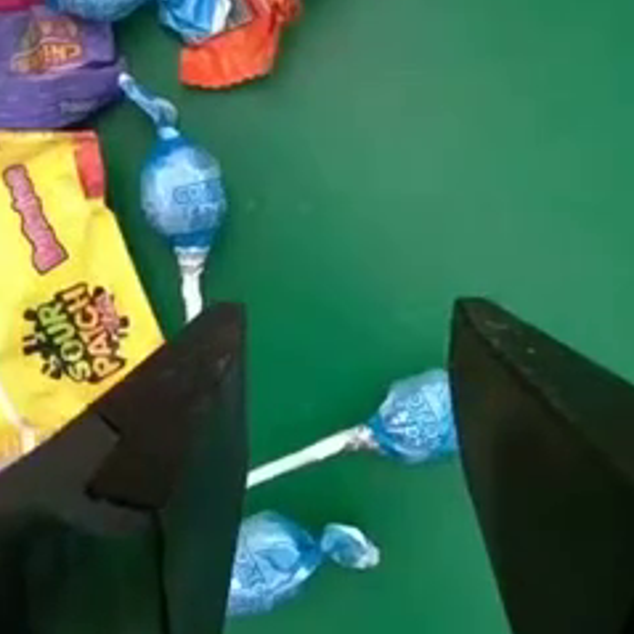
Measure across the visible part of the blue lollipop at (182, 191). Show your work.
Real span ≈ 1.7 cm
Edges: (143, 199), (221, 185)
Span in pixels = √((221 − 143)² + (199 − 185)²) = 79 px
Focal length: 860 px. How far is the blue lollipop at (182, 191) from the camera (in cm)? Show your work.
Distance = focal length × real span ÷ span in pixels = 860 × 1.7 ÷ 79 = 18.5 cm
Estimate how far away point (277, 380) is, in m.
0.199
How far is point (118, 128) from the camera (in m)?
0.206
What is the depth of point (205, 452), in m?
0.071
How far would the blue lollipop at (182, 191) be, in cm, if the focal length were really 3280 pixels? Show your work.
Distance = focal length × real span ÷ span in pixels = 3280 × 1.7 ÷ 79 = 70.6 cm
